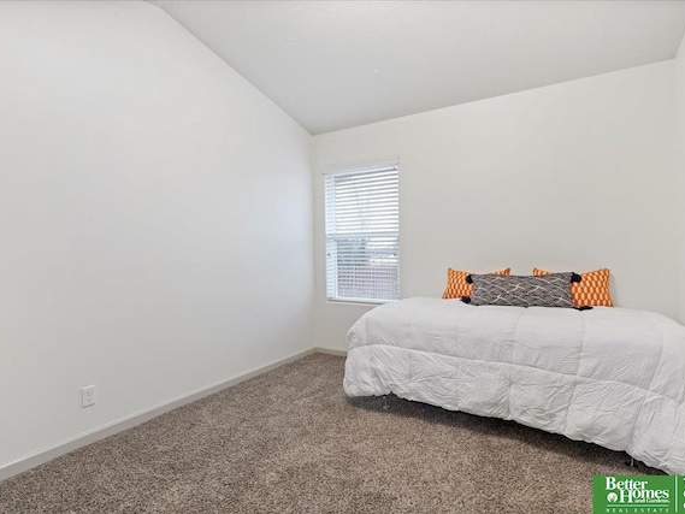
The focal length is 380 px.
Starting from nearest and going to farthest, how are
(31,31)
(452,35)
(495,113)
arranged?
(31,31) → (452,35) → (495,113)

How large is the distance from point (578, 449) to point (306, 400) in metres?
1.70

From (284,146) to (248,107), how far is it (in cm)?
51

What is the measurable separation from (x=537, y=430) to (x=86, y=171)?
303 centimetres

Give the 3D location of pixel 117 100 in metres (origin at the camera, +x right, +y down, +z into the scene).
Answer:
(-1.38, -0.96, 2.35)

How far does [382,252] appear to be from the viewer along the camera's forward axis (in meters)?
3.73

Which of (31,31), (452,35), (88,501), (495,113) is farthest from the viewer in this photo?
(495,113)

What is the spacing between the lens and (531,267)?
2964 millimetres

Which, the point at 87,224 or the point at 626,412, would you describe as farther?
the point at 87,224

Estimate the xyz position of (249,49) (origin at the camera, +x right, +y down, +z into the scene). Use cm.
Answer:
(-71, -159, 291)

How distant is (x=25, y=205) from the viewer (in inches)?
77.1

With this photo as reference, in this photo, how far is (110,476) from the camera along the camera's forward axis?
1858 millimetres

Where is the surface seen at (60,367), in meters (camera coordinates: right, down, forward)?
(-1.53, 0.60, 2.09)

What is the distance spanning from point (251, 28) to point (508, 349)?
2741mm

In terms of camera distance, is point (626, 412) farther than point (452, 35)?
No

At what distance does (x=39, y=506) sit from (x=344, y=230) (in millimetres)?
2980

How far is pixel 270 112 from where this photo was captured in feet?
11.6

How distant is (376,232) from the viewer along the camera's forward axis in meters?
3.75

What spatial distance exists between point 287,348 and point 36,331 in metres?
2.05

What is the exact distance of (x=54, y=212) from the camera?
6.77 ft

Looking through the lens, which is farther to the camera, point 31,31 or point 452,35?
point 452,35

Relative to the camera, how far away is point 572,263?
2.81 meters

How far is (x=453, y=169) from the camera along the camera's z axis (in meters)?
3.31
